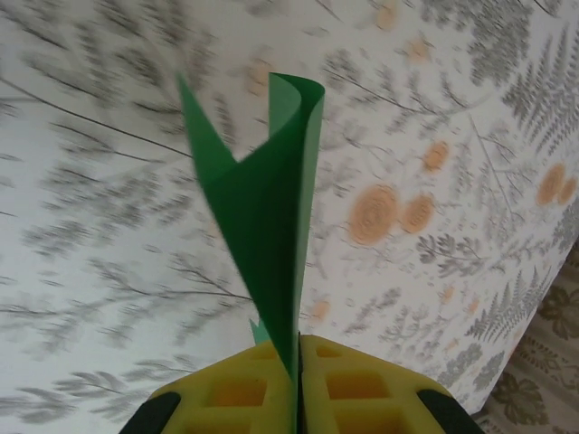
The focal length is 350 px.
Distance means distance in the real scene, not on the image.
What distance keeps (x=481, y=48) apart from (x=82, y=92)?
20.7 centimetres

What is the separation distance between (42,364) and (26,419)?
2.8 cm

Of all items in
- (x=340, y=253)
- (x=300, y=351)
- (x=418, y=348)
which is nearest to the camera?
(x=300, y=351)

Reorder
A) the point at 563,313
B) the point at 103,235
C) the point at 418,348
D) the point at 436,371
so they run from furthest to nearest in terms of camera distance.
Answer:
the point at 563,313, the point at 436,371, the point at 418,348, the point at 103,235

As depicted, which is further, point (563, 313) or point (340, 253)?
point (563, 313)

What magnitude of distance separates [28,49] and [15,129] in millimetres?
25

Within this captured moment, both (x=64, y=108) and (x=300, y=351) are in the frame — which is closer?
(x=300, y=351)

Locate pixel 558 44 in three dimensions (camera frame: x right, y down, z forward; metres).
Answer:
(0.183, -0.118, 0.240)

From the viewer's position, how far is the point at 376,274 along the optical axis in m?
0.23

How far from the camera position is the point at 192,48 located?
12.6cm

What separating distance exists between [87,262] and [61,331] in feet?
0.11

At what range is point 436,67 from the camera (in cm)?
19.0

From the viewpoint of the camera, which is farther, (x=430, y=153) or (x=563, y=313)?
(x=563, y=313)

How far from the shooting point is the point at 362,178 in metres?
0.19

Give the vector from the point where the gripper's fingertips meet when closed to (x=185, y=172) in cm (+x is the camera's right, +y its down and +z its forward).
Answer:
(-4.4, -5.4, 4.9)

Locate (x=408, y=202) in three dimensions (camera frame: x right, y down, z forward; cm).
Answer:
(7.3, -0.9, 22.3)

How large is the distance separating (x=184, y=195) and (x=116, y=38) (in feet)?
0.20

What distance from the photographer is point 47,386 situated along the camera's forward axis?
0.485ft

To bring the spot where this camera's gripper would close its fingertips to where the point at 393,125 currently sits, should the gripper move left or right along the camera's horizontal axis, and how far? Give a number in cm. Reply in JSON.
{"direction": "right", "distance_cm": 5.4}

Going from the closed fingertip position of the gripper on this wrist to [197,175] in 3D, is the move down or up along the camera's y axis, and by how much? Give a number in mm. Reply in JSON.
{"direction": "up", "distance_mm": 51}

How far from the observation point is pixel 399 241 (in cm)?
23.4

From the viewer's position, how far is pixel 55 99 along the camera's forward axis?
0.367 feet

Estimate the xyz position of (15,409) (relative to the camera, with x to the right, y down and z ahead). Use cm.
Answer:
(-11.4, 8.0, 14.5)

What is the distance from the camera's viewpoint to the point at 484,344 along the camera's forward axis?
38.6 cm

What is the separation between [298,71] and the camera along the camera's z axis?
151mm

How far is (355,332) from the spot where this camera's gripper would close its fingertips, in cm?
16.8

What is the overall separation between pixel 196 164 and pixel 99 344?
90 mm
